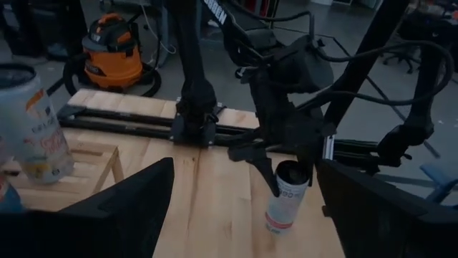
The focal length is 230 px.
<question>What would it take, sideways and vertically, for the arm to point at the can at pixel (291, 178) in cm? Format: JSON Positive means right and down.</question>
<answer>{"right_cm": 9.0, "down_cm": 14.8}</answer>
